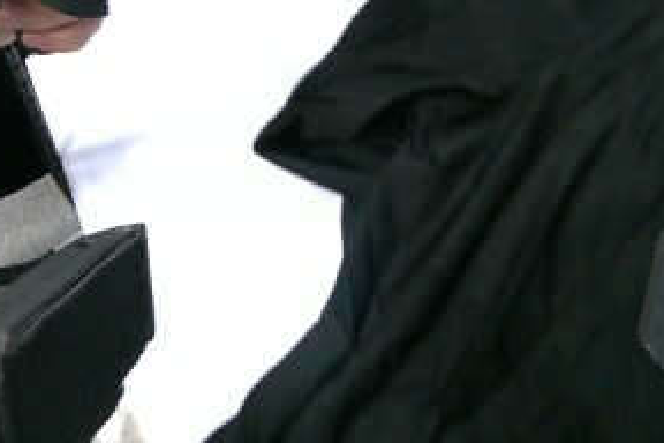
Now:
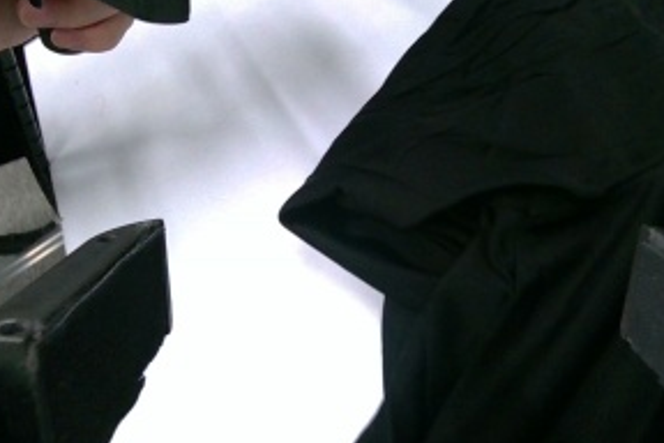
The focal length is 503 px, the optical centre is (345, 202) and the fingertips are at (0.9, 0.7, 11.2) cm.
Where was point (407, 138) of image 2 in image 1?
[352, 75]
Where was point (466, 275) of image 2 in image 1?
[399, 165]
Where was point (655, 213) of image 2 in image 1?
[538, 105]
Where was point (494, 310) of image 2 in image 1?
[421, 186]
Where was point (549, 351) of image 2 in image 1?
[464, 211]
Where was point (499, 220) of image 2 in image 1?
[420, 120]
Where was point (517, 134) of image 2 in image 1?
[435, 61]
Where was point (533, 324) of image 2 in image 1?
[452, 193]
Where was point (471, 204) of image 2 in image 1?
[399, 108]
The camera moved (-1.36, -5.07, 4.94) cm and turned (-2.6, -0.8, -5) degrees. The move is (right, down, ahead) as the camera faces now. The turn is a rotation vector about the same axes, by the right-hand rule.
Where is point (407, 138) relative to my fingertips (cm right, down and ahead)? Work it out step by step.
Match in image 1: (352, 75)
Lens distortion: small
With the camera's turn undone = (352, 75) rotated by (2.6, 0.8, 5) degrees = (371, 52)
Shift in y = 52 - 138 = -86 px
Pixels from centre = 52 - 202 = -150 px
Depth = (focal length * move down - pixels from centre * move ahead) / shift = (503 * (-5.07) - (-150) * 4.94) / (-86) = (-2550.21 - (-741)) / (-86) = -1809.21 / (-86) = 21.0 cm
Right of the camera = (x - centre x) * depth / focal length = (407 - 345) * 21.0 / 503 = 2.6 cm
Down from the camera = (y - centre y) * depth / focal length = (138 - 202) * 21.0 / 503 = -2.7 cm
Offset = (right, down, depth) - fingertips = (2.6, -2.7, 21.0) - (0.9, 0.7, 11.2) = (1.7, -3.4, 9.8) cm
Between the fingers? no
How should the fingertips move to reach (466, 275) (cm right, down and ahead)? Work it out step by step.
Match in image 1: (399, 165)
Lens distortion: small
With the camera's turn undone = (399, 165) rotated by (2.6, 0.8, 5) degrees = (410, 147)
Shift in y = 147 - 275 = -128 px
Pixels from centre = 147 - 202 = -55 px
Depth = (focal length * move down - pixels from centre * move ahead) / shift = (503 * (-5.07) - (-55) * 4.94) / (-128) = (-2550.21 - (-271.7)) / (-128) = -2278.51 / (-128) = 17.8 cm
Right of the camera = (x - centre x) * depth / focal length = (466 - 345) * 17.8 / 503 = 4.3 cm
Down from the camera = (y - centre y) * depth / focal length = (275 - 202) * 17.8 / 503 = 2.6 cm
Offset = (right, down, depth) - fingertips = (4.3, 2.6, 17.8) - (0.9, 0.7, 11.2) = (3.4, 1.9, 6.6) cm
Between the fingers? no
